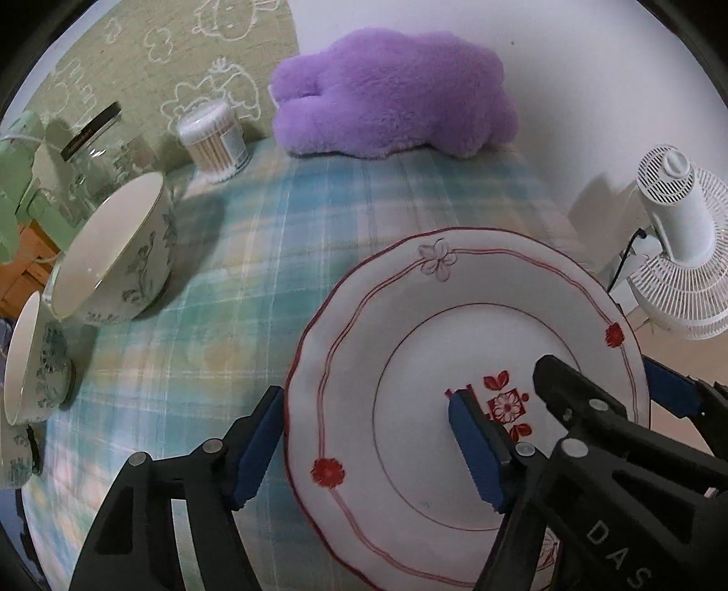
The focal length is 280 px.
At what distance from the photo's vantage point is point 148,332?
160 mm

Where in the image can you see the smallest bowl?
(11, 459)

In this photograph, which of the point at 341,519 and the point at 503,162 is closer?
the point at 341,519

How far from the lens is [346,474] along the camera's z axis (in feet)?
0.316

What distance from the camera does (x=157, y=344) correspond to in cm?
15.4

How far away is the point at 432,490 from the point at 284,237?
0.178 meters

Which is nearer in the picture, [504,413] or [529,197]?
[504,413]

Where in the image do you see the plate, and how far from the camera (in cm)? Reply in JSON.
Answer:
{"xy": [396, 363], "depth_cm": 13.3}

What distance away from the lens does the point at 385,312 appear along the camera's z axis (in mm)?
127

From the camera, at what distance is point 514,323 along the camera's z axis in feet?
0.439

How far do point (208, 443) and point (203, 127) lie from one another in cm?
24.9

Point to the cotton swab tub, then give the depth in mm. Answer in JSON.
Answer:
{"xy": [214, 137], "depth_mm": 186}

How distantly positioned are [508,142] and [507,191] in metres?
0.073

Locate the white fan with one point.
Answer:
(682,255)

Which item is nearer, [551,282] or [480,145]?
[551,282]

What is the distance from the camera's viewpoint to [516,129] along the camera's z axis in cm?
19.1

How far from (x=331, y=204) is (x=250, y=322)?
10.3 cm

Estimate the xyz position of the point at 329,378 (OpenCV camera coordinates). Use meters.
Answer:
(-0.015, 0.025, 0.110)

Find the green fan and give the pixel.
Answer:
(13, 182)

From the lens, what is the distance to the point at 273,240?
7.18 inches

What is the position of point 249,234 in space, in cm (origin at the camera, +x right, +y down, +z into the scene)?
(-8.8, -6.1, 18.8)

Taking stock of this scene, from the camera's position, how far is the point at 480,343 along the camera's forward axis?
0.133 m
